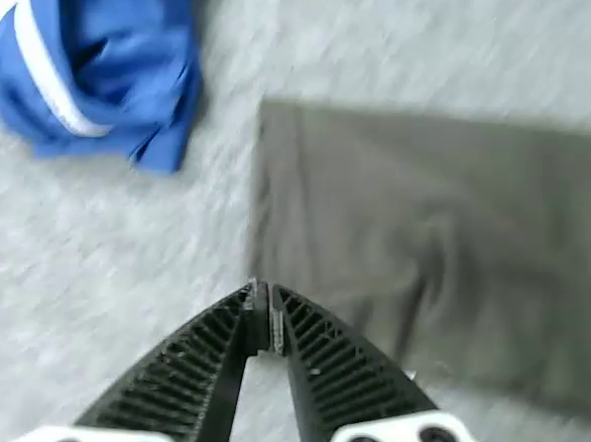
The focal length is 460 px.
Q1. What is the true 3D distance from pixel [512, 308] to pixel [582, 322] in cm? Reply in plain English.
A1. It comes to 3.7 centimeters.

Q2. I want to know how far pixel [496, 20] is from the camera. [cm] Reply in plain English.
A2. Roughly 26.8 centimeters from the viewpoint.

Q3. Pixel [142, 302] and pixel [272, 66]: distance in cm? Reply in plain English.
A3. approx 15.1 centimeters

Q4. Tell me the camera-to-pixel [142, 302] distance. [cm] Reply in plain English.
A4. That's 24.6 centimeters.

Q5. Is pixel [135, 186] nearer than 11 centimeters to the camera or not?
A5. nope

